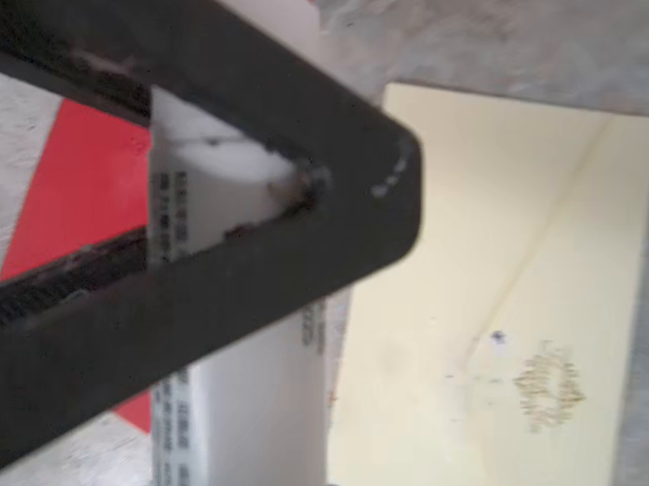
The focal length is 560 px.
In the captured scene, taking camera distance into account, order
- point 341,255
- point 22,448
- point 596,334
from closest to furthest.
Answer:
point 22,448 → point 341,255 → point 596,334

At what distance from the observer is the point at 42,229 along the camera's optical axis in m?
0.280

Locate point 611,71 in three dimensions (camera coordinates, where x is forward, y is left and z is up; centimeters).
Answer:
(25.8, -11.8, 6.9)

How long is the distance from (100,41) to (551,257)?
23.4 cm

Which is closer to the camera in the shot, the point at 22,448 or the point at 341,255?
the point at 22,448

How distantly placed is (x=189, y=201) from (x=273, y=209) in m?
0.010

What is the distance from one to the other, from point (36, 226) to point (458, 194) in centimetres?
21.4

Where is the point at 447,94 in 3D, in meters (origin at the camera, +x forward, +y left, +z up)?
(0.262, -0.053, 0.063)

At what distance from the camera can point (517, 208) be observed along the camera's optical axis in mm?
257

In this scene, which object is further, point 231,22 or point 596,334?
point 596,334

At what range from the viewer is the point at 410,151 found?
0.236 ft

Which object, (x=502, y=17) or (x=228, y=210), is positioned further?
(x=502, y=17)

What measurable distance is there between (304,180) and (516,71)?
222mm

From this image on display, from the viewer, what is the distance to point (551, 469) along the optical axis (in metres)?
0.250

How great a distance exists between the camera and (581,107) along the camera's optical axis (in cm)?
25.8

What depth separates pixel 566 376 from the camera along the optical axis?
251mm

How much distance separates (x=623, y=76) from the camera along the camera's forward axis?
0.257 metres

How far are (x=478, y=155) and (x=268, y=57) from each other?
21.3cm

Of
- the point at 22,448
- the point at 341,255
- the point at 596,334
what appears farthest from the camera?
the point at 596,334

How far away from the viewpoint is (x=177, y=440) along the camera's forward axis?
7.3cm

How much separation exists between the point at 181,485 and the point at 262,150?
1.68 inches

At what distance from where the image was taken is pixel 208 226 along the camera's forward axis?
0.065m

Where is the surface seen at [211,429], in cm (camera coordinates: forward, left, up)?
(7.2, 1.5, -2.2)
